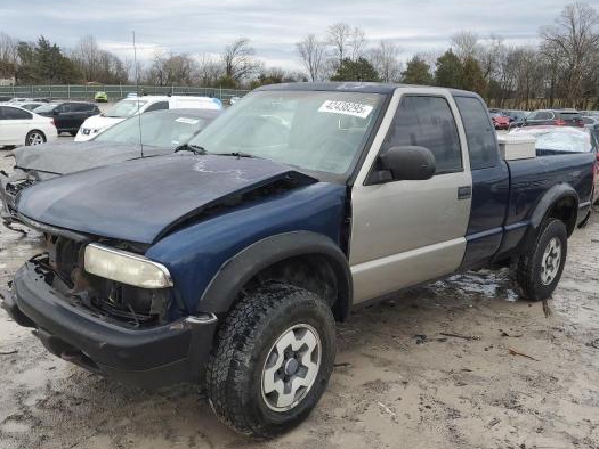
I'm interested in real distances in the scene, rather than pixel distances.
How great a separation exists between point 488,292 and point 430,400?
2577 mm

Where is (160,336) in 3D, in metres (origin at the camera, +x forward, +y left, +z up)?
(2.60, 0.62, -0.50)

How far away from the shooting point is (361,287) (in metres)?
3.65

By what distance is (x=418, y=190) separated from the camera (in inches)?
153

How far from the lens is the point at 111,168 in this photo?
11.9 feet

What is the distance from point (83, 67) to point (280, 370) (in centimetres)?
7587

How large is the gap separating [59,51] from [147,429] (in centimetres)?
7600

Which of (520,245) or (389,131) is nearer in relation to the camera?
(389,131)

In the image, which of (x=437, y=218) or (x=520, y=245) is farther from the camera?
(x=520, y=245)

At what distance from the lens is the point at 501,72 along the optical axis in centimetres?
7940

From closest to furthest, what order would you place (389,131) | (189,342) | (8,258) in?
(189,342) < (389,131) < (8,258)

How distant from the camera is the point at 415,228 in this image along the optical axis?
3.91 metres

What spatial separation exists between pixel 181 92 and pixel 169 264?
180 feet

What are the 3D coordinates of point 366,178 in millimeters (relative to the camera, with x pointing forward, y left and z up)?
(3531, -406, 277)

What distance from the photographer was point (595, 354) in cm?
437

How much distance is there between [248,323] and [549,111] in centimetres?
3073

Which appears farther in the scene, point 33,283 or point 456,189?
point 456,189

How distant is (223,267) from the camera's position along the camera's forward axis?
2791 millimetres

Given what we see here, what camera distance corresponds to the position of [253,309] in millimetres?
2895

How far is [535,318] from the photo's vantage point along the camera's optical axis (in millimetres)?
5109

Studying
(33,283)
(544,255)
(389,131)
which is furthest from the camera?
(544,255)

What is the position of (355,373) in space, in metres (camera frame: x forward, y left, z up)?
(3.93, -0.38, -1.01)

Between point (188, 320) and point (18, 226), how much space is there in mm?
5351
